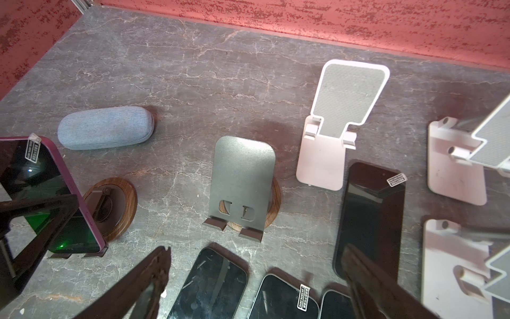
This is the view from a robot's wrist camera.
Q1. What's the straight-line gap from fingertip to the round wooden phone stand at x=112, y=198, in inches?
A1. ~10.8 inches

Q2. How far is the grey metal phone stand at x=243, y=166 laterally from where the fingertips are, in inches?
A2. Left: 0.3 inches

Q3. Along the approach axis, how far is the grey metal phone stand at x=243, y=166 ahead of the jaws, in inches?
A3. ~4.0 inches

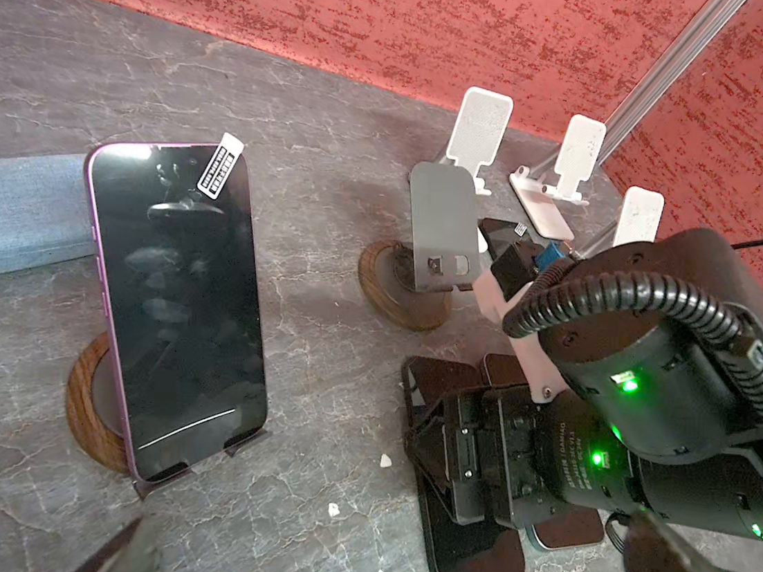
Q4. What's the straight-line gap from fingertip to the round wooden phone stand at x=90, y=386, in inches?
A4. ~8.9 inches

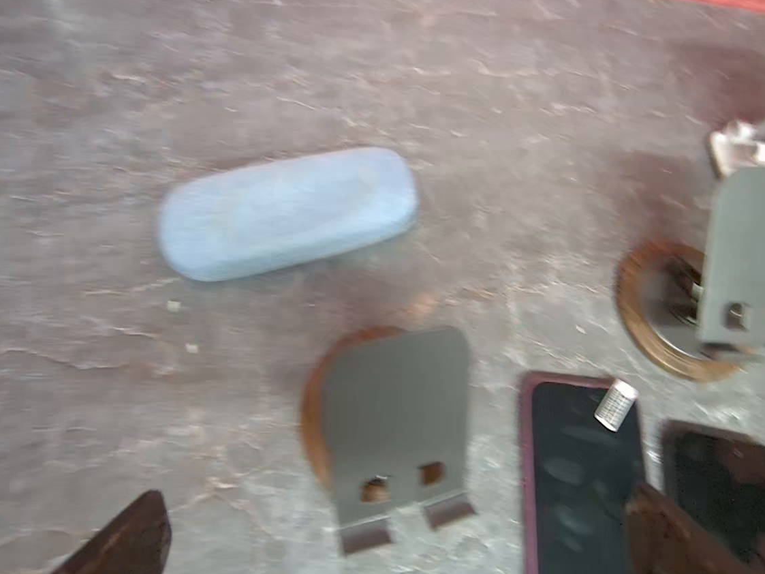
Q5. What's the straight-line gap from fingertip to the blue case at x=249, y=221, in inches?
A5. ~8.6 inches

